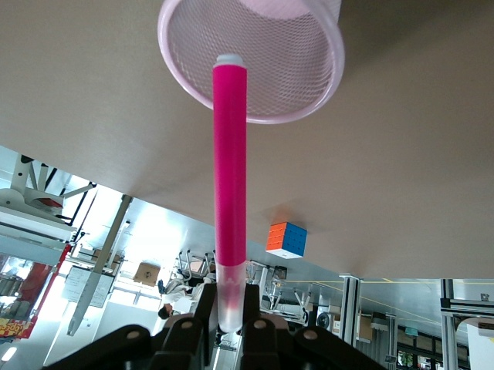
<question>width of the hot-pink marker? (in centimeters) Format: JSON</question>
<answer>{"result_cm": 1.4}</answer>
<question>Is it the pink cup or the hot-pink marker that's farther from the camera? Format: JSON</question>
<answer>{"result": "pink cup"}</answer>
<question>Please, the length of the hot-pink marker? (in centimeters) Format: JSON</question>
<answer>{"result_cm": 12.8}</answer>
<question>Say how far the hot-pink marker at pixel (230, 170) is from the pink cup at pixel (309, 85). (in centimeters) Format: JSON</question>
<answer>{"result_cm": 8.8}</answer>
